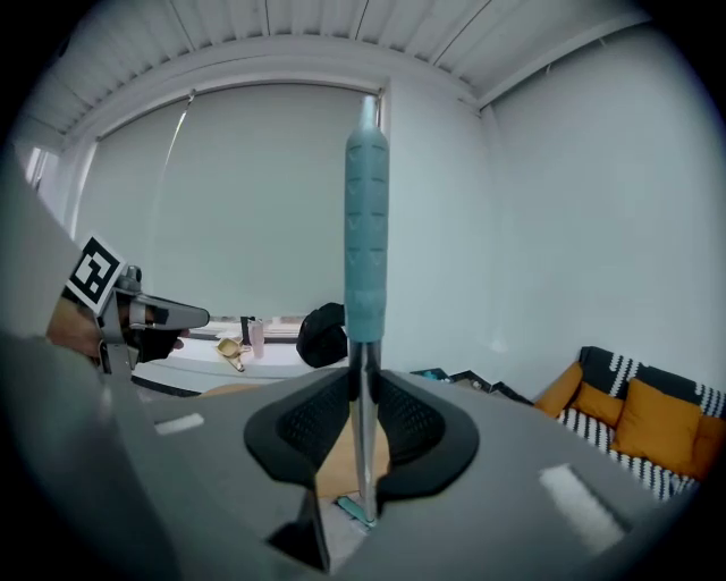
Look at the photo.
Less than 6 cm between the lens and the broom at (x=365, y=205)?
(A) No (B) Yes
A

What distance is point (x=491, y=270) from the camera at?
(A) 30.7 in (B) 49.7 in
B

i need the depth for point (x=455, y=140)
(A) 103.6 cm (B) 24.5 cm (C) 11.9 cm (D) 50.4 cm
A

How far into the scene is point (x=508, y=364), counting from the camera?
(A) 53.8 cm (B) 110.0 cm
B

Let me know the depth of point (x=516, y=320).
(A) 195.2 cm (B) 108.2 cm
B

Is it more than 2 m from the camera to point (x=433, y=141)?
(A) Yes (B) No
B

